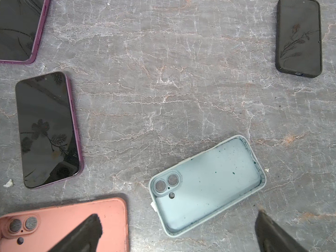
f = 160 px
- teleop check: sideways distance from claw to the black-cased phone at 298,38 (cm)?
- right by 21.4 centimetres
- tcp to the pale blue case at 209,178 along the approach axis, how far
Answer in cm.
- approx. 10.5 centimetres
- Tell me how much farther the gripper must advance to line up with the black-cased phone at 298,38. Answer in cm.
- approx. 25.0 centimetres
